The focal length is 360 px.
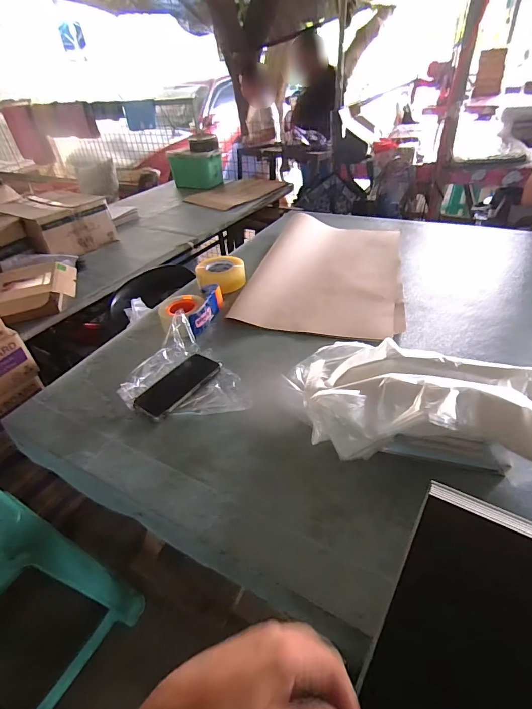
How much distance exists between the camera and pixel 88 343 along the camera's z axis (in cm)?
154.7

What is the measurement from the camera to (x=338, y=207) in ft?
6.927

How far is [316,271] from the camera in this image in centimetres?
100.9

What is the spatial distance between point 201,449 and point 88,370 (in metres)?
0.373

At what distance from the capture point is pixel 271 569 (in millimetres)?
431

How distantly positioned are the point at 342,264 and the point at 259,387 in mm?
537

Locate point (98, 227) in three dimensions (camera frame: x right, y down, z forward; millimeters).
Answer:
(-774, -588, 1685)

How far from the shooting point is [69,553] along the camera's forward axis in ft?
3.077

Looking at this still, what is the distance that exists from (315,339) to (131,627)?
42.76 inches

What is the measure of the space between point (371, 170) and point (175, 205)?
117.6 centimetres

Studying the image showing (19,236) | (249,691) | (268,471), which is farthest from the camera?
(19,236)

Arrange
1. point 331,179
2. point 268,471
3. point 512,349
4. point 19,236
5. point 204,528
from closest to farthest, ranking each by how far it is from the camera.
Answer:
point 204,528 < point 268,471 < point 512,349 < point 19,236 < point 331,179

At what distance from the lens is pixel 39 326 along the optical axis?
3.859ft

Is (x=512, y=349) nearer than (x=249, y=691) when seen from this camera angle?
No

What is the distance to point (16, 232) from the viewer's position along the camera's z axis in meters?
1.549

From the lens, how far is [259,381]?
2.251 feet

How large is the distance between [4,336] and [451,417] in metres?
1.124

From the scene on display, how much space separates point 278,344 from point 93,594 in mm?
890

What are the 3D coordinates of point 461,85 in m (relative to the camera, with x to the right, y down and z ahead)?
(0.852, -1.169, 1.583)

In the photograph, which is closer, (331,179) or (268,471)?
(268,471)

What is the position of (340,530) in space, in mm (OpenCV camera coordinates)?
(93, 222, 458)

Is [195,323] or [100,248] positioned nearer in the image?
[195,323]

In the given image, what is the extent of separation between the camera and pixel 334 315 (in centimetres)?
83.0
